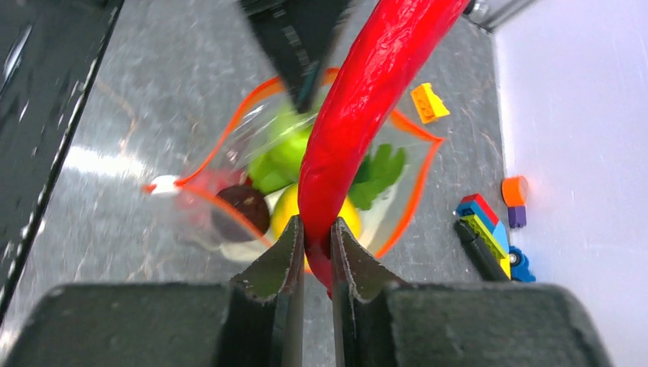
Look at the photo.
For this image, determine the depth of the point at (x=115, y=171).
approx. 34.9 centimeters
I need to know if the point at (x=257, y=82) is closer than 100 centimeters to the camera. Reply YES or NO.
YES
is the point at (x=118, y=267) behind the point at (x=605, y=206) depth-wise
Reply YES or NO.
NO
